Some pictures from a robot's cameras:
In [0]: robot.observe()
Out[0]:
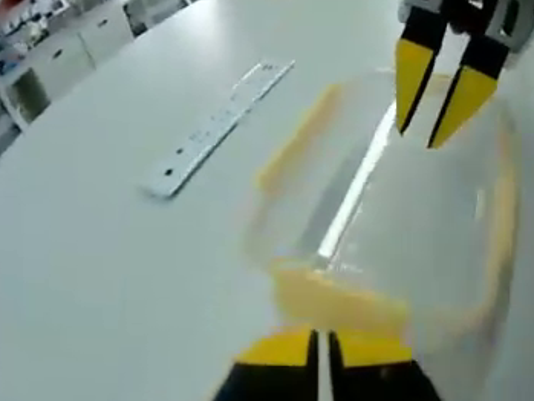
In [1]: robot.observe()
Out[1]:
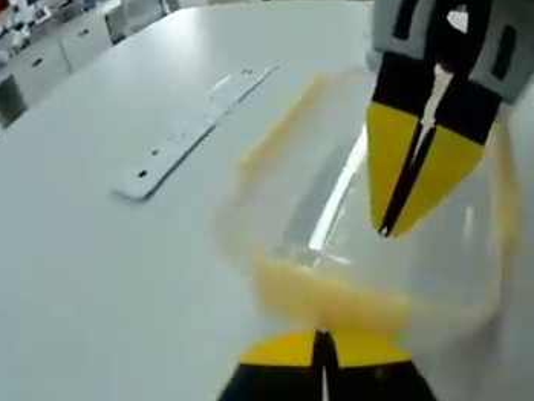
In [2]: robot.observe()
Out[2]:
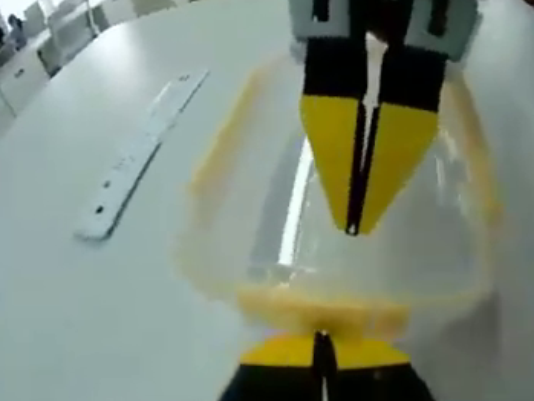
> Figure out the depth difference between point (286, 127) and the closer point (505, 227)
4.8 in
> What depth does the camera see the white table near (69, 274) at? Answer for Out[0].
11.4 in
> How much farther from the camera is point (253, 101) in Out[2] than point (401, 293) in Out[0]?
5.5 in
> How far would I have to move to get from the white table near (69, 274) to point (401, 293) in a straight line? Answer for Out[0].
12.4 in
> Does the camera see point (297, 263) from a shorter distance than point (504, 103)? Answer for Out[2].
yes
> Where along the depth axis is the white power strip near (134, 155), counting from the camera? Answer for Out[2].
13.3 in
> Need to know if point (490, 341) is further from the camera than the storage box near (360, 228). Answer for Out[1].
no
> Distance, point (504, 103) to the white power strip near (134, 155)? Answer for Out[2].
15.8 in
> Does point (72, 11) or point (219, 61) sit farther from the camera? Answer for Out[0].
point (72, 11)
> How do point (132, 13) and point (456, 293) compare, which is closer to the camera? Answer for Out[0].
point (456, 293)
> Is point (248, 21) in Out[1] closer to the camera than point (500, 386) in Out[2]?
no
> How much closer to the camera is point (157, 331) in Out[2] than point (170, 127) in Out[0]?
8.4 in
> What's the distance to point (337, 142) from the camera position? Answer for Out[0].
12.5 in
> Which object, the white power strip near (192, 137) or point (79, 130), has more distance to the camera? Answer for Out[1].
point (79, 130)
